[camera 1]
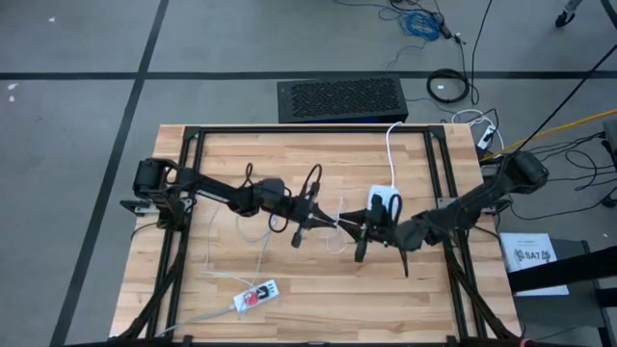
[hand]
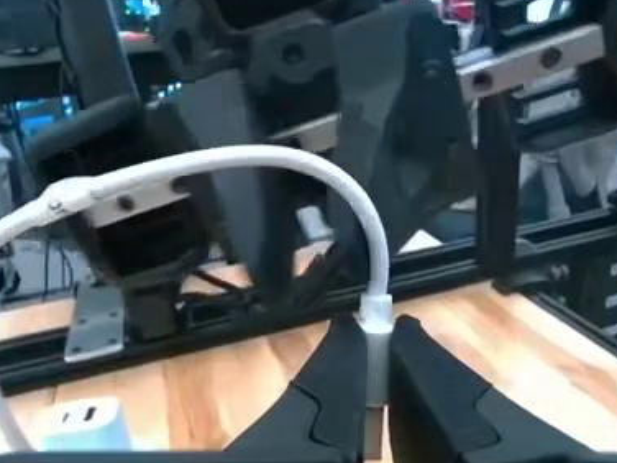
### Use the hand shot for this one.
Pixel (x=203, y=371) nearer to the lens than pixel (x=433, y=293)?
Yes.

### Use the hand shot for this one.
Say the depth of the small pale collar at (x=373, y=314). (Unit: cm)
Roughly 10.2 centimeters.

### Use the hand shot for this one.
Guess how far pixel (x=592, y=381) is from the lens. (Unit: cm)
Roughly 41.1 centimeters.

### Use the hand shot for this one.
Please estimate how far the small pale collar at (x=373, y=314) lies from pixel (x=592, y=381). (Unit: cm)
Roughly 39.1 centimeters.

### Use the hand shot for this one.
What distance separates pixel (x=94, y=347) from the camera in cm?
Roughly 49.3 centimeters.

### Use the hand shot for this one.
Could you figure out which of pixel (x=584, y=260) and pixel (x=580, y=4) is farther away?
Pixel (x=584, y=260).

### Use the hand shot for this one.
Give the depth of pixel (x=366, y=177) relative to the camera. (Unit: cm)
Roughly 14.0 centimeters.

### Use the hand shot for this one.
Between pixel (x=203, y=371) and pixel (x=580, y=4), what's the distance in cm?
Roughly 41.5 centimeters.

